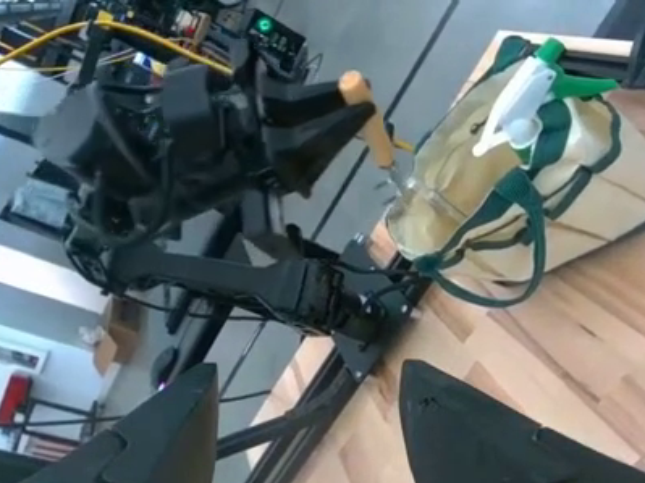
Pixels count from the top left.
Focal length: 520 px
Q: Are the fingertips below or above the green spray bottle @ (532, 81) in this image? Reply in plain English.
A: The fingertips appear below the green spray bottle @ (532, 81) in the image.
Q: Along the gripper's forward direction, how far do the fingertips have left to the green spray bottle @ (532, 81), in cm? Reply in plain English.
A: It's 31.2 cm.
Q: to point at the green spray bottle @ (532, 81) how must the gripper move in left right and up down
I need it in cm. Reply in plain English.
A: I'd say 18.6 cm to the right and 6.8 cm up.
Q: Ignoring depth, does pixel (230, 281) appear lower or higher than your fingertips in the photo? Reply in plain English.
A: Pixel (230, 281) is higher in the photo.
